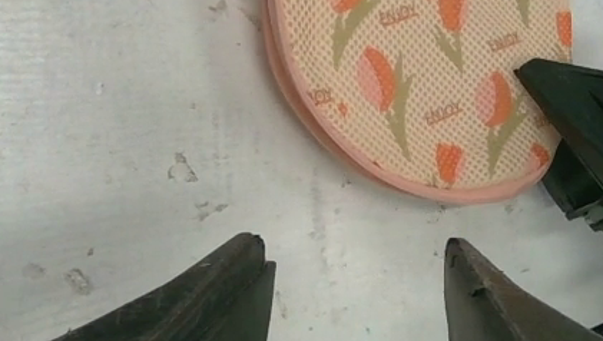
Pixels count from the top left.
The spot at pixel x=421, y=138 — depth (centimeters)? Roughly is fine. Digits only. 30
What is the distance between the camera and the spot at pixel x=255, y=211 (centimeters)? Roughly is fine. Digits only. 29
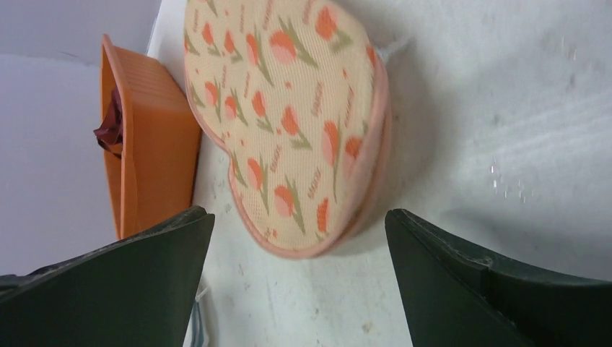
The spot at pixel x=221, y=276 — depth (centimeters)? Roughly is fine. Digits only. 43
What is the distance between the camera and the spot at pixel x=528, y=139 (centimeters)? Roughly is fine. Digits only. 13
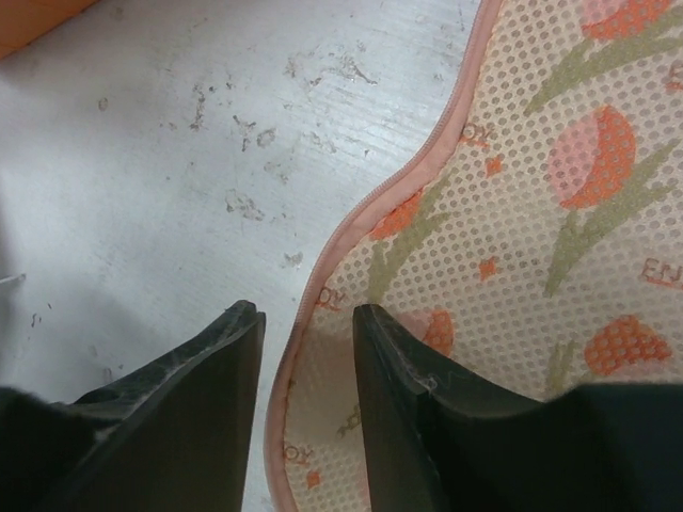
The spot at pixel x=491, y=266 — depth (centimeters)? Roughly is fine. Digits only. 14
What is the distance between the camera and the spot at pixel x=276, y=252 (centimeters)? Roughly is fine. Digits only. 20
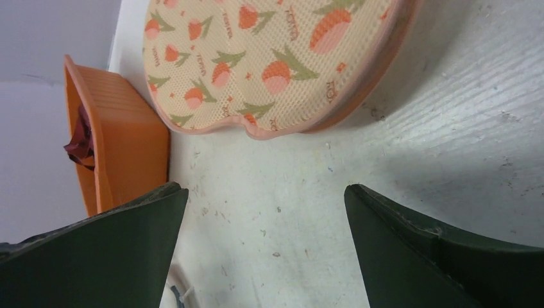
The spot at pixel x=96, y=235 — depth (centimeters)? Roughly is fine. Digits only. 8
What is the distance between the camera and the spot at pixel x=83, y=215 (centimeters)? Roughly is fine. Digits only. 72
